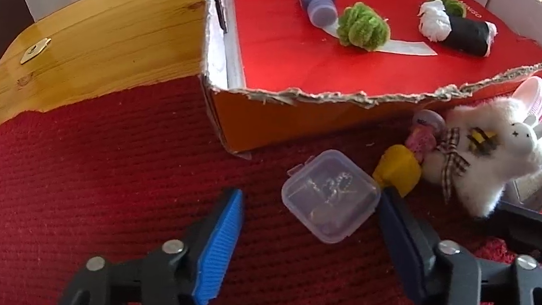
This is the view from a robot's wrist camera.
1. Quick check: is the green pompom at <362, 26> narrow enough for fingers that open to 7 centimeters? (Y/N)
Y
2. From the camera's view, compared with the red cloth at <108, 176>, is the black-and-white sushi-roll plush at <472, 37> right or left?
right
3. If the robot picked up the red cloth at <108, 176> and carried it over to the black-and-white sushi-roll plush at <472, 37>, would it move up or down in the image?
up
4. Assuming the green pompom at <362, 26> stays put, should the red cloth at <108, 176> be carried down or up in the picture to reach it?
up
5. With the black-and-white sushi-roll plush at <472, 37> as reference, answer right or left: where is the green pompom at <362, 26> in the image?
left
